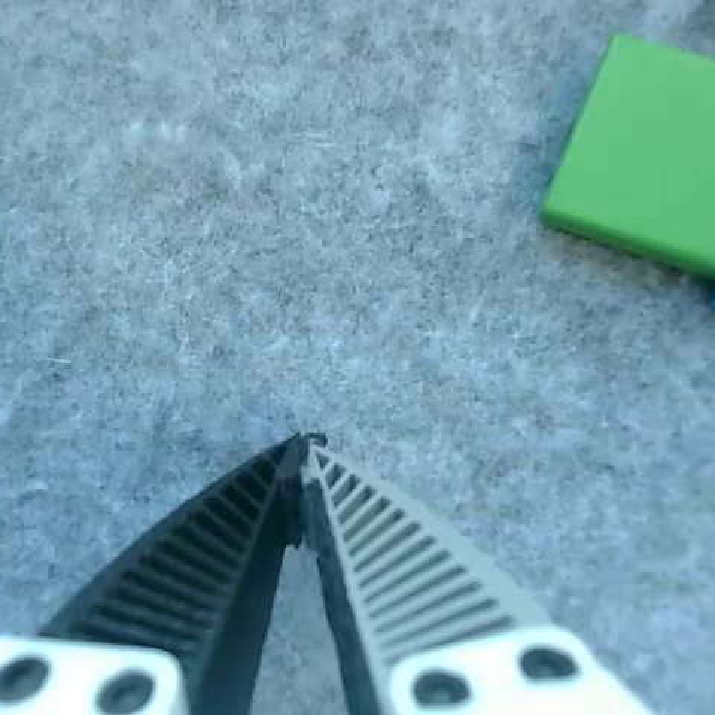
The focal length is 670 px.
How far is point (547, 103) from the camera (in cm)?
13.3
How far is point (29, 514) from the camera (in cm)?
14.0
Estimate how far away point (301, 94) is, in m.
0.140
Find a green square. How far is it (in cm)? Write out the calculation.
Pixel: (681, 137)
Edges: (640, 254), (705, 59)
Span in the image = √((705 - 640)² + (254 - 59)²) = 206 px
Real span ≈ 3.6 cm
Distance = focal length · real span / span in the image = 670 · 3.6 / 206 = 11.7 cm
